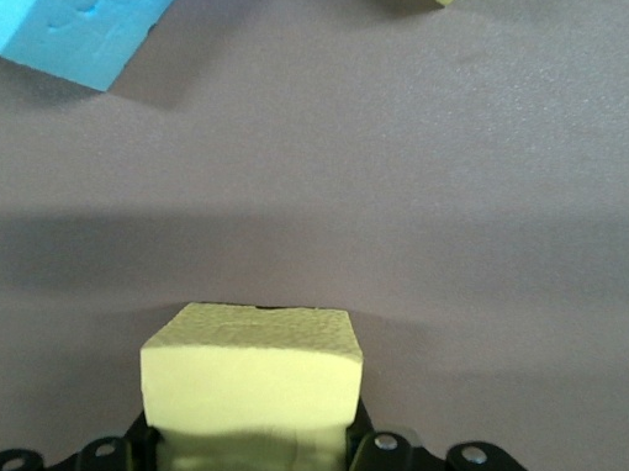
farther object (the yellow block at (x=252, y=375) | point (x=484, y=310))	point (x=484, y=310)
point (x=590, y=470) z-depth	190 millimeters
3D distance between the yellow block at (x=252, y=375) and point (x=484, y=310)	100 millimeters
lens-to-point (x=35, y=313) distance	187 millimeters
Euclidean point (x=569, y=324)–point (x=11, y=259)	217 millimeters
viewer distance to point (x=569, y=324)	182 millimeters
